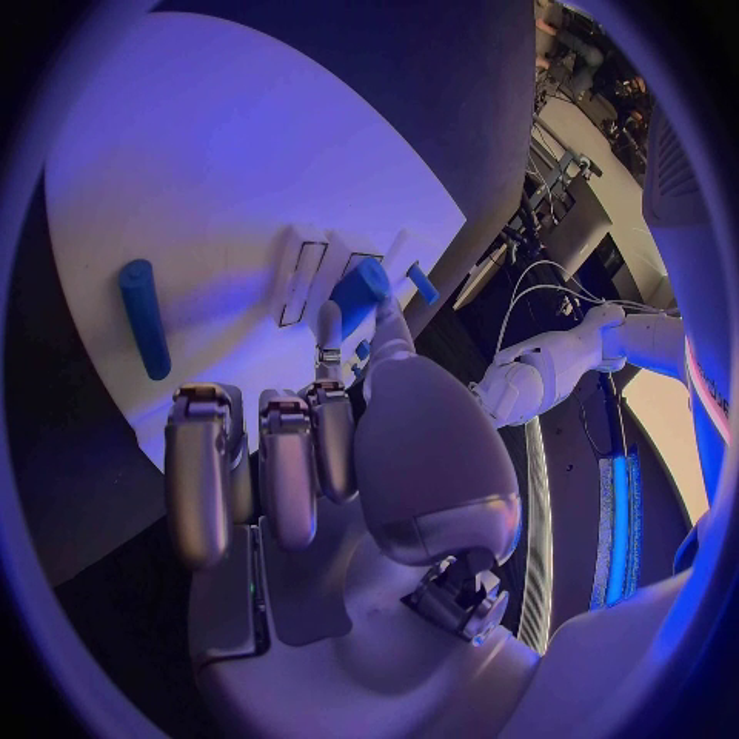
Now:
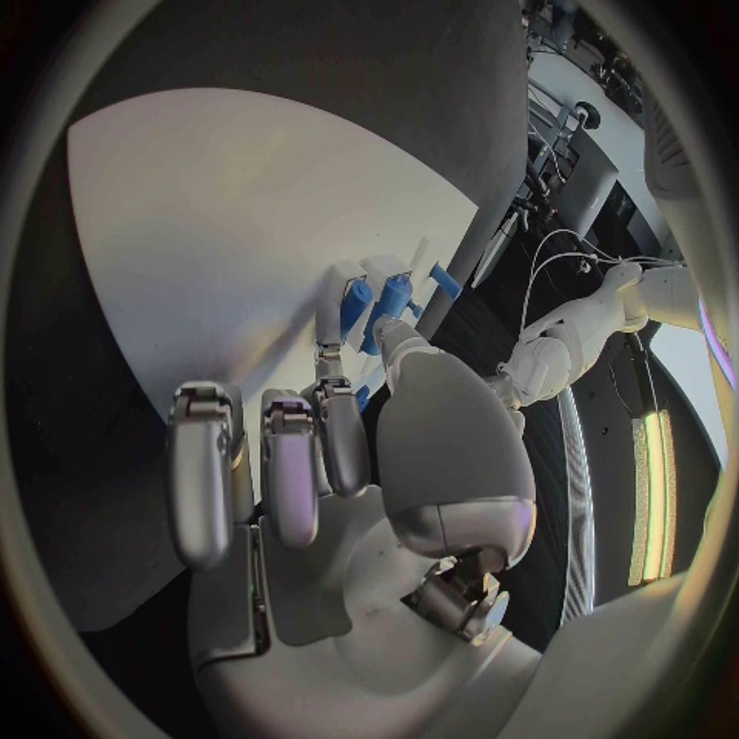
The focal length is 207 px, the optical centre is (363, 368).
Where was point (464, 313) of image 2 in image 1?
[442, 331]
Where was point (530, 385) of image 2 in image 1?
[499, 409]
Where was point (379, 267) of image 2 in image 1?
[346, 242]
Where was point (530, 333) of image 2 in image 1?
[505, 356]
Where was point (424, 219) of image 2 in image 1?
[405, 209]
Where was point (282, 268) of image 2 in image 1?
[233, 214]
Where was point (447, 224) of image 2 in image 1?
[431, 224]
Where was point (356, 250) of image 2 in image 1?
[323, 218]
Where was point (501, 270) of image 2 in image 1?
[483, 297]
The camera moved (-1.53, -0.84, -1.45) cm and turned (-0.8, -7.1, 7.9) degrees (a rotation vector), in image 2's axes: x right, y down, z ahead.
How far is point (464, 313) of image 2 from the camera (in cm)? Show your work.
In image 1: (442, 331)
Lens distortion: too large to triangulate
Estimated depth ~ 185.7 cm
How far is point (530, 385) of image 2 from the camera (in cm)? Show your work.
In image 1: (499, 409)
Lens distortion: too large to triangulate
Estimated depth ~ 27.2 cm
